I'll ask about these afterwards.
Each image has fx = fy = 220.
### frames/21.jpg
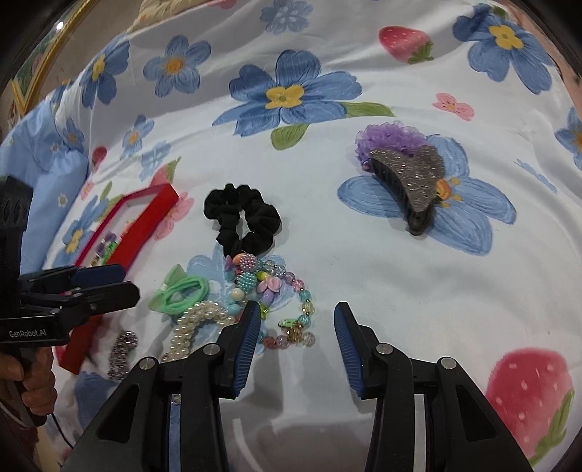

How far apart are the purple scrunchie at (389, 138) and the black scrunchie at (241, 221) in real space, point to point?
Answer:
6.7in
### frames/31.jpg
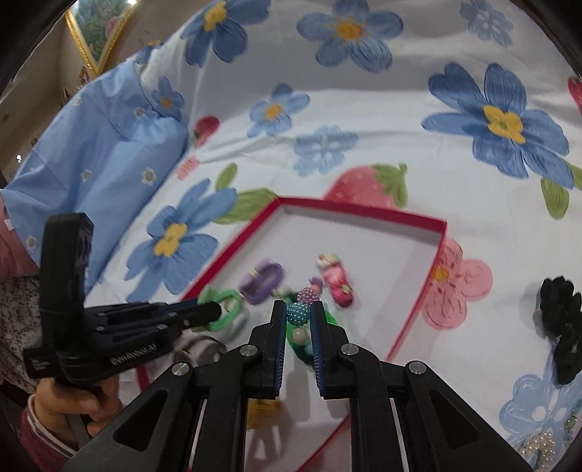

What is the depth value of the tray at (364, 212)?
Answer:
8.3in
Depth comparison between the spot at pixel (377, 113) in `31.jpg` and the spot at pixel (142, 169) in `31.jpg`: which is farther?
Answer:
The spot at pixel (142, 169) in `31.jpg`
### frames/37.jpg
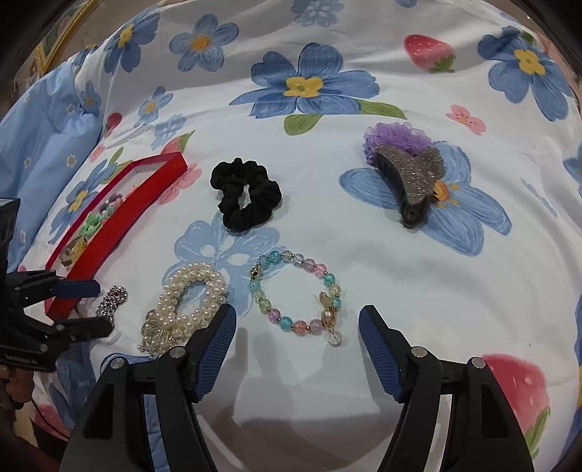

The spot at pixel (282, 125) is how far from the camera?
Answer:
11.1in
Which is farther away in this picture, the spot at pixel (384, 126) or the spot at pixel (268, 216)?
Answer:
The spot at pixel (384, 126)
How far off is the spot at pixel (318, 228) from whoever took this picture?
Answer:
6.9in
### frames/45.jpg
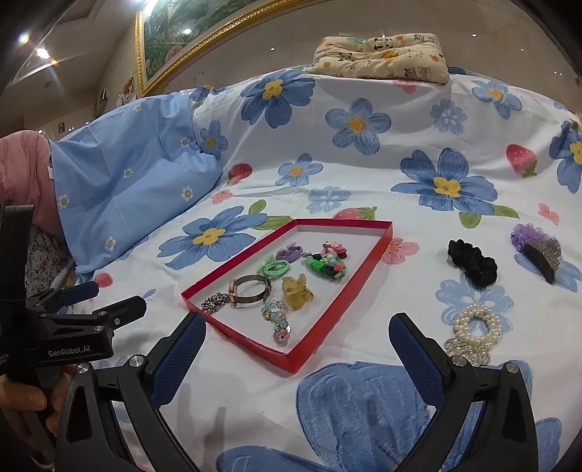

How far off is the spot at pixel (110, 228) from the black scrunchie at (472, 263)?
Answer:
33.6in
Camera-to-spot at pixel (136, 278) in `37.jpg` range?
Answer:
7.1in
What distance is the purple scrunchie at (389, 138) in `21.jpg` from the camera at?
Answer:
7.7in
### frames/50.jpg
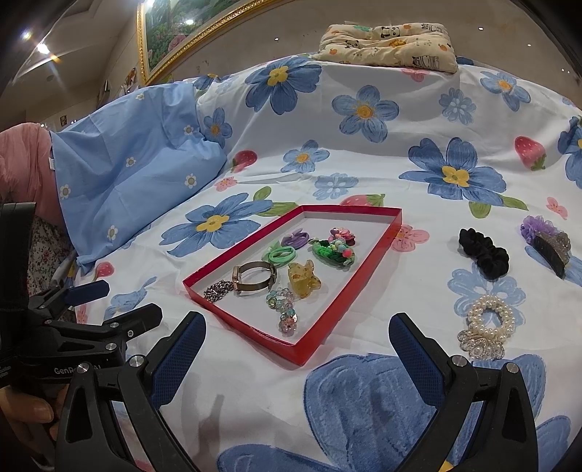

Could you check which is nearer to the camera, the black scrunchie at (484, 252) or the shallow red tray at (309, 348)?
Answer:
The shallow red tray
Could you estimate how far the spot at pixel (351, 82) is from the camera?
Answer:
19.2in
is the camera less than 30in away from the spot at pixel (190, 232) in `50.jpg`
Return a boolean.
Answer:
True
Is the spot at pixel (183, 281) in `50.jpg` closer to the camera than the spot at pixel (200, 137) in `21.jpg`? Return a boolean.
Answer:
True
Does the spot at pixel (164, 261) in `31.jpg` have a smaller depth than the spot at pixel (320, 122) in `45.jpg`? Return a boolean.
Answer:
True
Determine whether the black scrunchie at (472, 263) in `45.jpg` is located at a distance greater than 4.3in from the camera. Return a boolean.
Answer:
True
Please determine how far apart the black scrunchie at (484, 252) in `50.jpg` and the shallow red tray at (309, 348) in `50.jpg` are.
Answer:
9.6in
